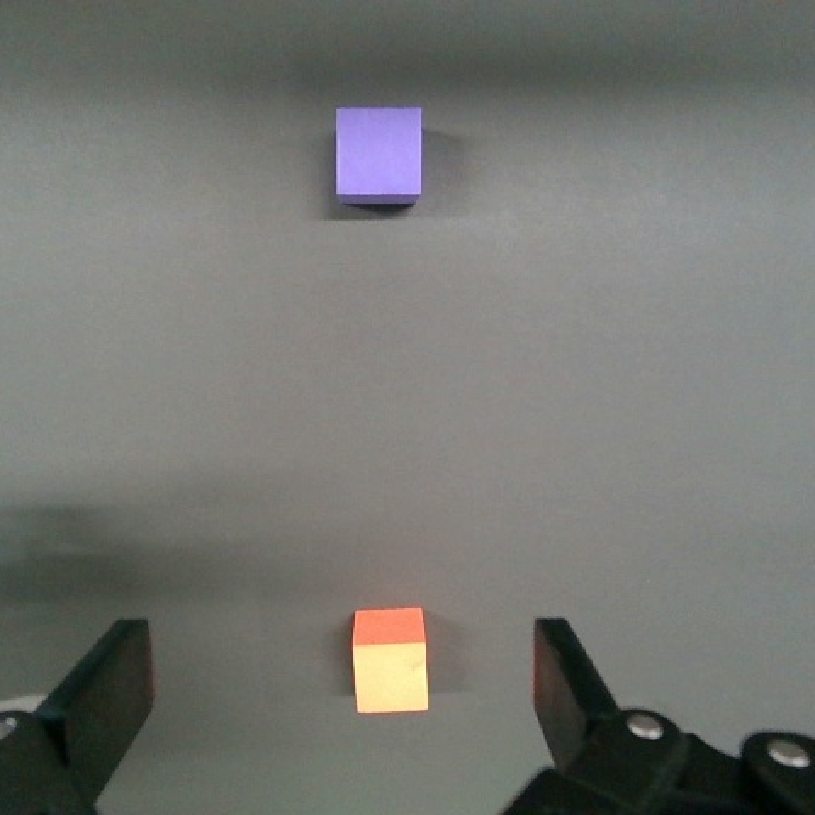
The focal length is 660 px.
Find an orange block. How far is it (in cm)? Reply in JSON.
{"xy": [391, 657], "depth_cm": 54.5}
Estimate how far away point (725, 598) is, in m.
0.59
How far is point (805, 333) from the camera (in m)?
0.55
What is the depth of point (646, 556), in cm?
58.8
